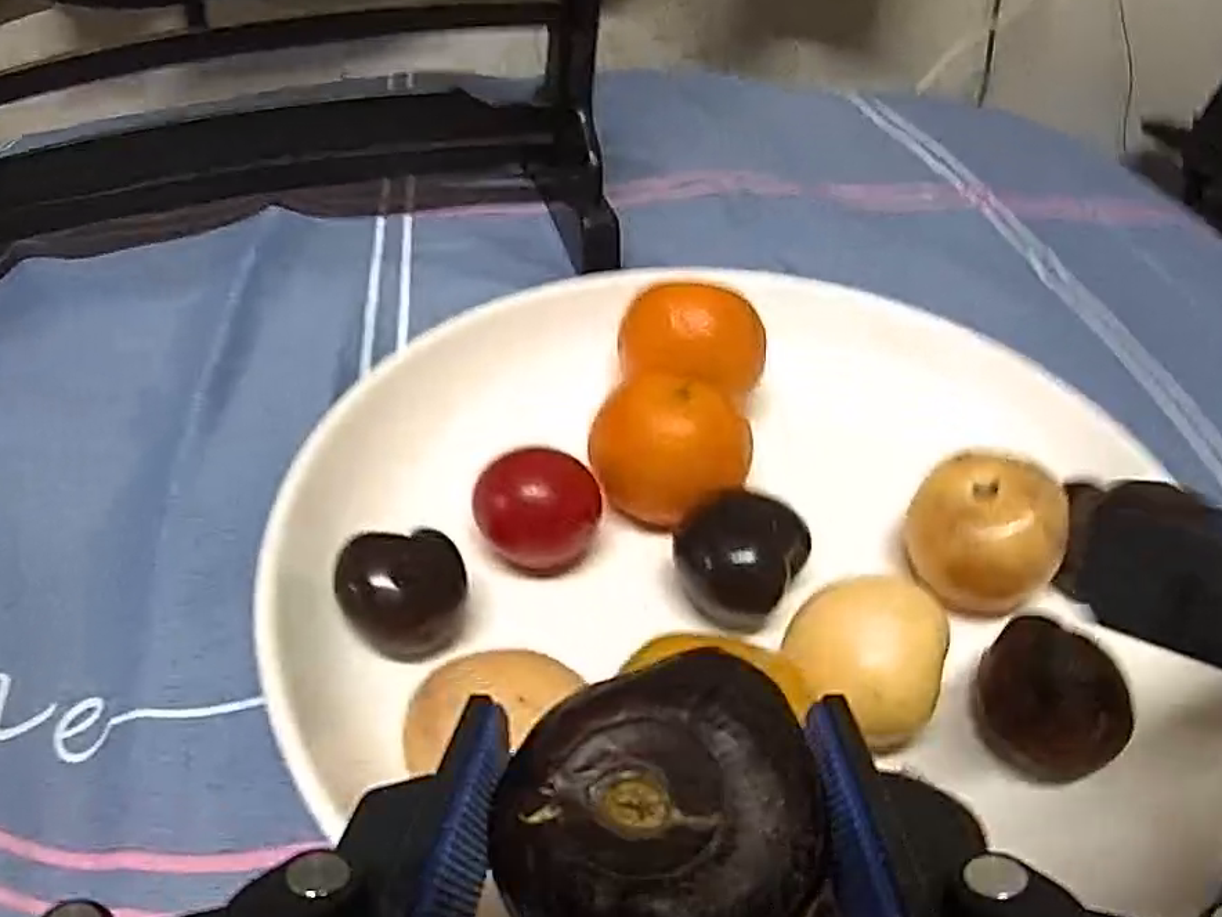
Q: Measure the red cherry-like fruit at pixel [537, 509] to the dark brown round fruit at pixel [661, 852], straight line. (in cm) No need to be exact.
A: 12 cm
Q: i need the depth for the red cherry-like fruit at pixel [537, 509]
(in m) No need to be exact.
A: 0.21 m
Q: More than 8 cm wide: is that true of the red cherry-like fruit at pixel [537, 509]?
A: no
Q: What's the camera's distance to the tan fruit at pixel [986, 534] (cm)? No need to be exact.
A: 21 cm
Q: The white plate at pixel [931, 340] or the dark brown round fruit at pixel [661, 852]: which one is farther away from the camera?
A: the white plate
